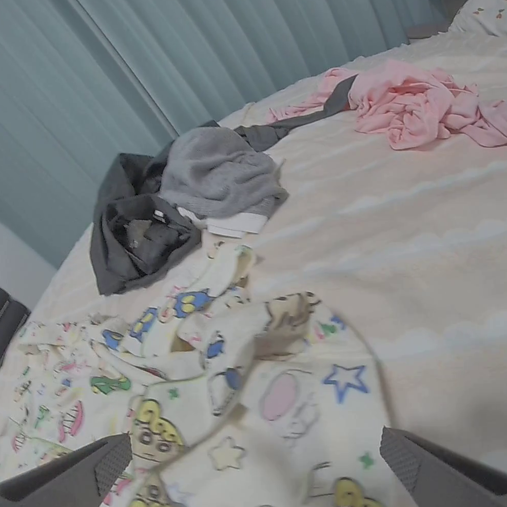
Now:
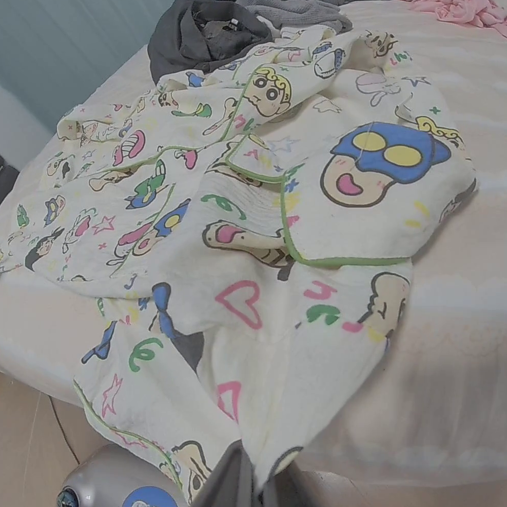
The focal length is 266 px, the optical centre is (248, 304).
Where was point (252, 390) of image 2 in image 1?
out of view
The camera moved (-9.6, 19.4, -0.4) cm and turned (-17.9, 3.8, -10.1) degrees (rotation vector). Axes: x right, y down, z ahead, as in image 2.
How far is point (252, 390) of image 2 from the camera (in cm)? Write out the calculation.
Match in image 1: out of view, so can't triangulate
Depth by eye ≈ 9.4 cm
